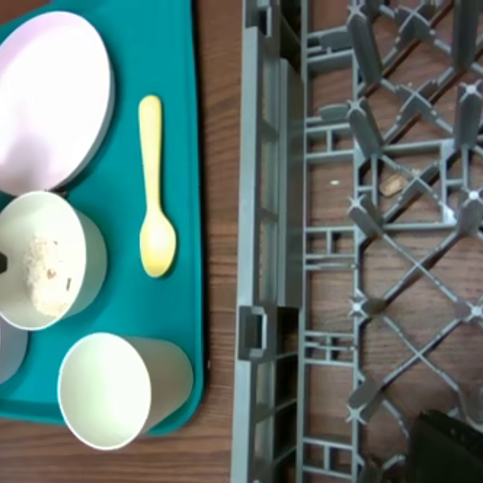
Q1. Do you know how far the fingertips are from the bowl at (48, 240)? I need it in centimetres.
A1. 37.0 centimetres away.

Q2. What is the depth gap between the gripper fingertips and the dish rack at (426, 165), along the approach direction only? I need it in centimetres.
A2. 22.9 centimetres forward.

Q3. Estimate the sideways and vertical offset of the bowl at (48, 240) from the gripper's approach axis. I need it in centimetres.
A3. Shift 12.6 centimetres to the left and 9.5 centimetres down.

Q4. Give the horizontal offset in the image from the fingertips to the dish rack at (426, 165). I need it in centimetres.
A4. I'd say 15.6 centimetres to the right.

